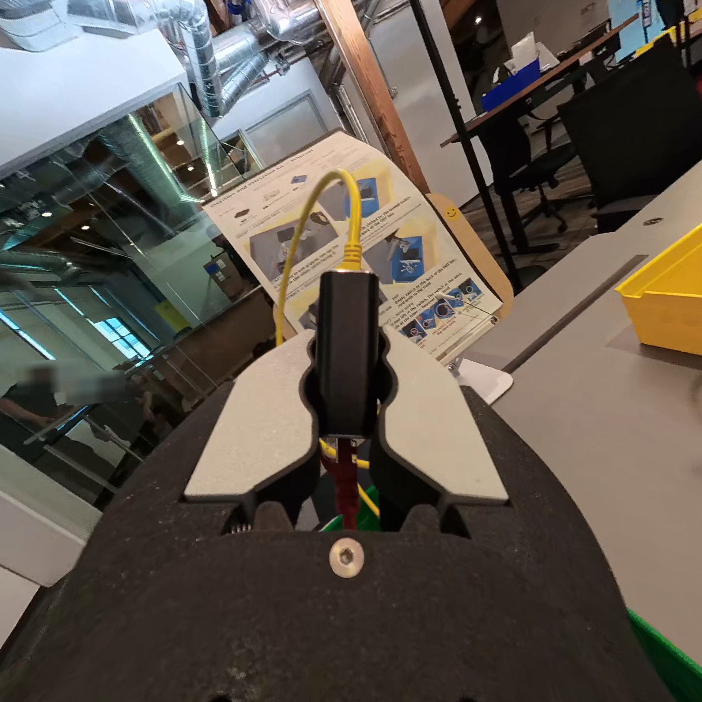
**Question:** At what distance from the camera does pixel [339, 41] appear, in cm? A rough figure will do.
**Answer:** 240 centimetres

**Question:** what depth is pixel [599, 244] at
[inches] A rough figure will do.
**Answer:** 29 inches

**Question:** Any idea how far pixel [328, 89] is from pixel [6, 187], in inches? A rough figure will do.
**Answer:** 142 inches

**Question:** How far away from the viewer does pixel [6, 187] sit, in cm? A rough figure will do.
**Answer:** 244 centimetres

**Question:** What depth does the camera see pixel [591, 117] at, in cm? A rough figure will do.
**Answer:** 111 centimetres

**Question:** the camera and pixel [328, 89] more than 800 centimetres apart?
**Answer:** No

